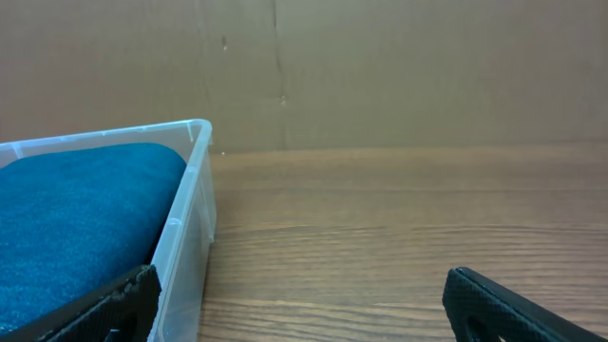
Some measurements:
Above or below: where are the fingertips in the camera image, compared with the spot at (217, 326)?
The fingertips appear above the spot at (217, 326) in the camera image.
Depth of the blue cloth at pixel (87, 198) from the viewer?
That's 9.3 inches.
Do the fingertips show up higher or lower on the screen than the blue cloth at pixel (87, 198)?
The fingertips are lower in the picture.
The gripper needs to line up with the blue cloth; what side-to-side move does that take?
6.6 inches left to line up with the blue cloth.
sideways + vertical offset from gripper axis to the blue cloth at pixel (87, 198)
To center the blue cloth at pixel (87, 198) on the tool axis, the gripper moves 6.6 inches left and 1.9 inches down.
